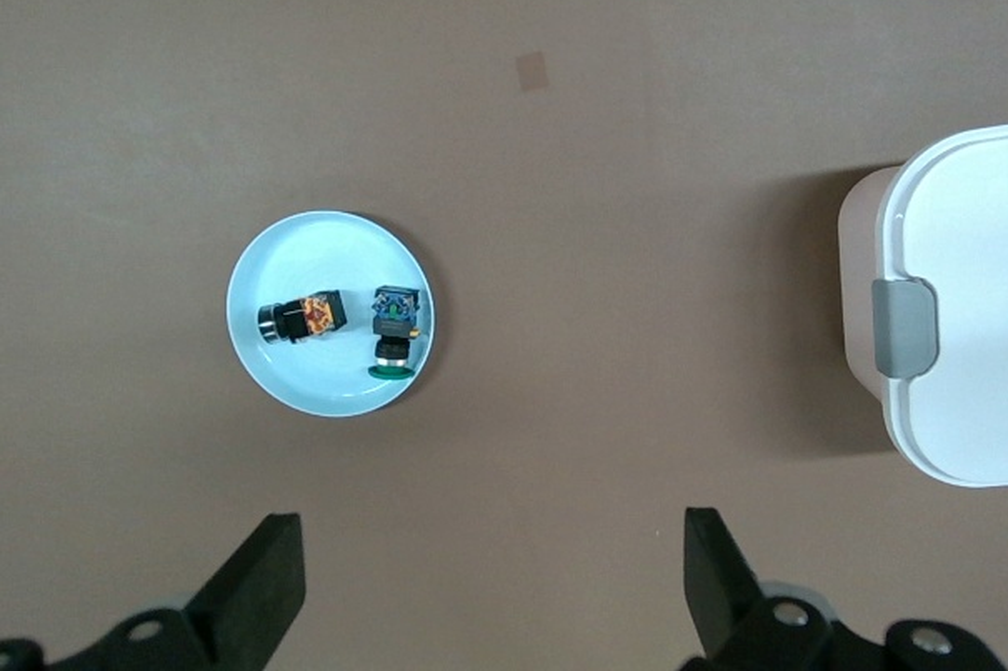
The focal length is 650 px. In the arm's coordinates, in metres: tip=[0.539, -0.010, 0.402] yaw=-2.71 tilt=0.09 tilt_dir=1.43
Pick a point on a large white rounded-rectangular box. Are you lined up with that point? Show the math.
Large white rounded-rectangular box: pixel (953, 237)
Going straight down, the gripper lands at: (549, 272)
Gap right in the image ≈ 0.255 m
Gap up in the image ≈ 0.044 m
Image right, in the arm's axes = (cos(yaw), sin(yaw)) = (cos(-2.71), sin(-2.71)) = (-0.908, -0.418)
Image up, in the arm's axes = (-sin(yaw), cos(yaw)) = (0.418, -0.908)
Move = gap right · image right + gap up · image up = 0.255 · (-0.908, -0.418) + 0.044 · (0.418, -0.908) = (-0.213, -0.147) m
Goal = tip + move = (0.539, -0.010) + (-0.213, -0.147) = (0.326, -0.157) m
Distance to move = √((-0.213)² + (-0.147)²) = 0.259 m
Lined up (within 0.02 m)? 0.259 ≥ 0.02, so no
